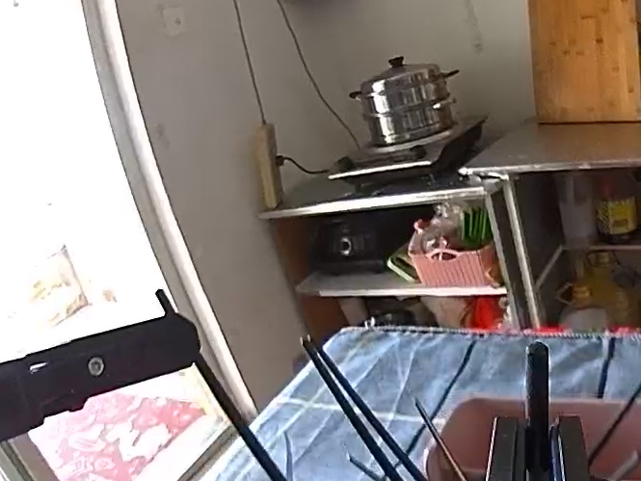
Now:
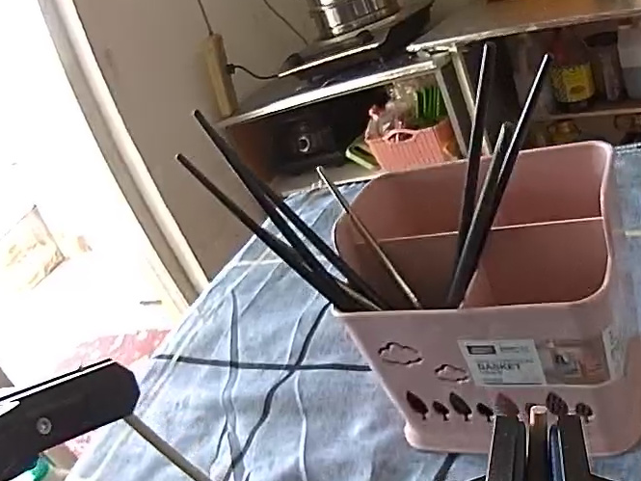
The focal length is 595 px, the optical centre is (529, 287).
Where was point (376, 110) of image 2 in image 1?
[421, 224]
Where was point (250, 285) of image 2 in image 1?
[304, 430]
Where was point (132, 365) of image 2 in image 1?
[148, 431]
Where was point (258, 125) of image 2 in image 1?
[302, 222]
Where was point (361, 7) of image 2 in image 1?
[416, 119]
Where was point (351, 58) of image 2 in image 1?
[402, 171]
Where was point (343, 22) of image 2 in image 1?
[397, 132]
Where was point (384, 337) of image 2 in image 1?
out of view
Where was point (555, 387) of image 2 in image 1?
out of view
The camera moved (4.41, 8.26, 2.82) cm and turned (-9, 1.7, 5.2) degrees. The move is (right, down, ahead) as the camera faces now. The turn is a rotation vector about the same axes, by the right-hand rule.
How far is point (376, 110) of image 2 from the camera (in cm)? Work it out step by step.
In image 1: (421, 224)
Lens distortion: too large to triangulate
Estimated depth ~ 146.0 cm
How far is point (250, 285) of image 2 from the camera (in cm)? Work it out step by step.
In image 1: (304, 430)
Lens distortion: too large to triangulate
Estimated depth ~ 57.7 cm
